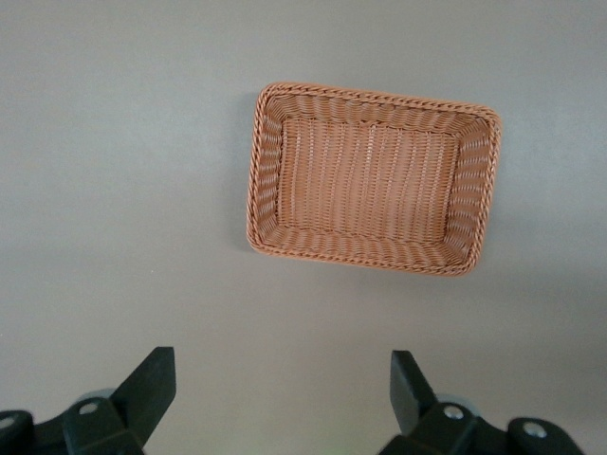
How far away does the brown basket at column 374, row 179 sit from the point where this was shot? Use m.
0.582 metres.
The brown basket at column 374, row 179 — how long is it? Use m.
0.343 metres.
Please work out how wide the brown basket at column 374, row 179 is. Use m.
0.244 metres.
